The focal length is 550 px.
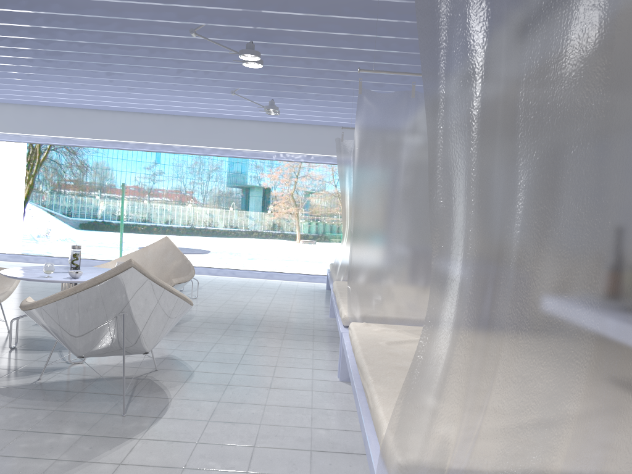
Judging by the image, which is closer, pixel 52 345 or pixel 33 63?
pixel 52 345

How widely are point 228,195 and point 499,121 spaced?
9241mm

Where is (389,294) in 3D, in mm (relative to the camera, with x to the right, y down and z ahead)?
(468, 369, 3503)

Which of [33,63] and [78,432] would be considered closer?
[78,432]

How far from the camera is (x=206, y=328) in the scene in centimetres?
476

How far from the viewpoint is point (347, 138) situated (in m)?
8.45

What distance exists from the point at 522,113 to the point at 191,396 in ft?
7.76

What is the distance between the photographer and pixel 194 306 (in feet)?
19.0

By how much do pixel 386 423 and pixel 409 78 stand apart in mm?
4556

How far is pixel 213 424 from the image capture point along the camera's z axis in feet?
8.60

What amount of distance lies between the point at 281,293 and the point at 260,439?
4.71 metres

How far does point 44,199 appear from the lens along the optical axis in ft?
33.7

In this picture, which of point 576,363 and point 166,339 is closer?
point 576,363

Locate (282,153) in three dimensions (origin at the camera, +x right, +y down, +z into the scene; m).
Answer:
(-0.53, -1.30, 8.60)

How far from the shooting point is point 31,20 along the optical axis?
4.56 m

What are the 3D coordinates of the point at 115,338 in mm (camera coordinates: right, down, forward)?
(-1040, 526, 2834)

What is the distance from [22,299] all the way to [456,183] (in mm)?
5375

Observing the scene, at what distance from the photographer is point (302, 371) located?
3616mm

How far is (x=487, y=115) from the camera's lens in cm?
123

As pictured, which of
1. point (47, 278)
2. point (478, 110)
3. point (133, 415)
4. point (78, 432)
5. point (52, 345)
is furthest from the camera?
point (52, 345)

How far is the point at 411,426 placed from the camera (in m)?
1.33

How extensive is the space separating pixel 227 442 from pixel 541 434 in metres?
1.54

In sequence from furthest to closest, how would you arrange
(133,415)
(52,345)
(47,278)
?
(52,345), (47,278), (133,415)
